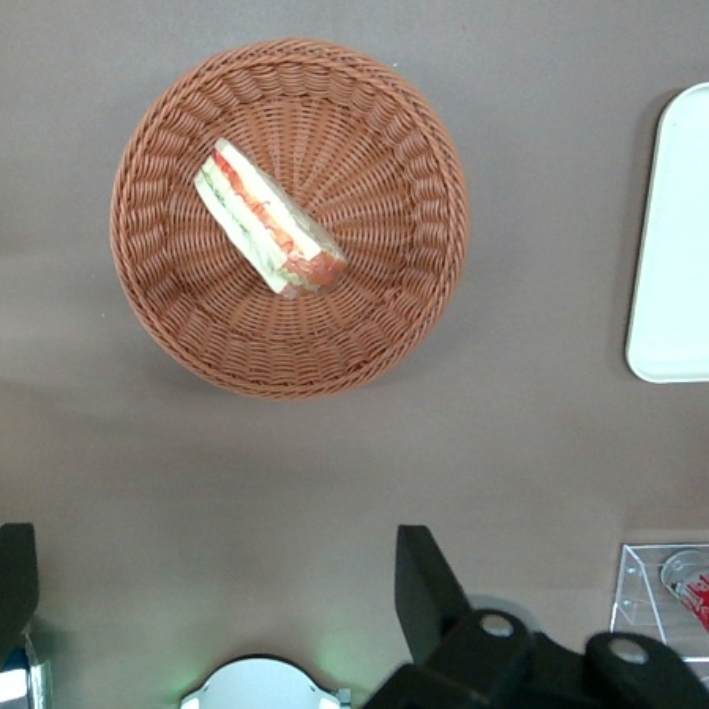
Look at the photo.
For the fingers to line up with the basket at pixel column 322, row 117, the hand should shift 0.06 m to the right.
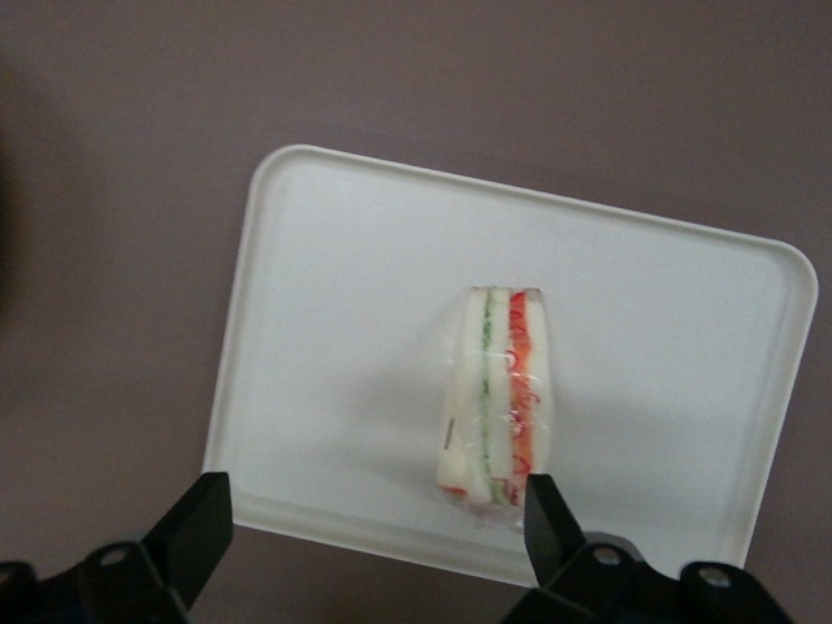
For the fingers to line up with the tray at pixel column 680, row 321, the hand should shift 0.19 m to the right.
